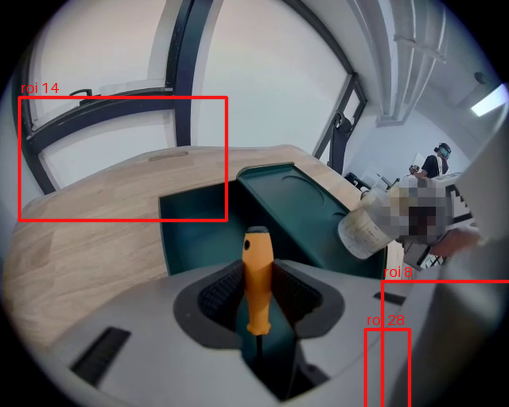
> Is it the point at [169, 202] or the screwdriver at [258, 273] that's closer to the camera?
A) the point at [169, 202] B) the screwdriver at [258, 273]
B
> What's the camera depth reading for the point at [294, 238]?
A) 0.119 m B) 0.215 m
A
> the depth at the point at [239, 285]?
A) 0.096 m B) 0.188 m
A
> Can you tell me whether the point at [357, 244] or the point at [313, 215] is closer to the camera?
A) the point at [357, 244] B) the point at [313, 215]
A
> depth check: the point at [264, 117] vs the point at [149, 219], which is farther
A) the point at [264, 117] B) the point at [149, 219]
A
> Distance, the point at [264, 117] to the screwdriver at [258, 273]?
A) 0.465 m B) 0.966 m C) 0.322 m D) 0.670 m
B
